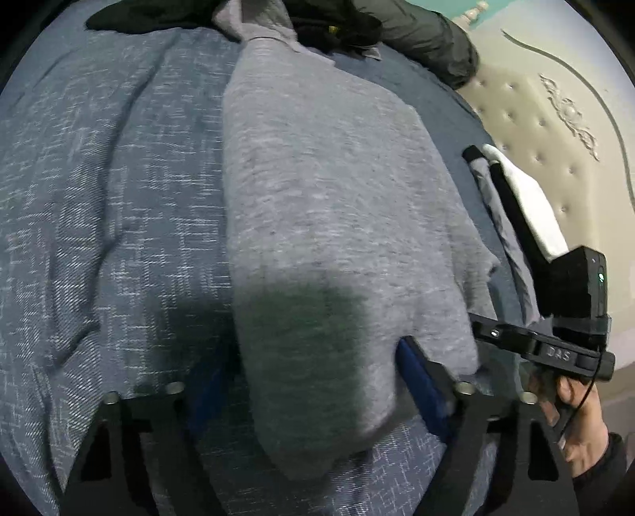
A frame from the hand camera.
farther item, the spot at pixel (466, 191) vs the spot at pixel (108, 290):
spot at pixel (466, 191)
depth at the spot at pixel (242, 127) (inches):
4.6
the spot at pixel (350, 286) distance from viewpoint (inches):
4.3
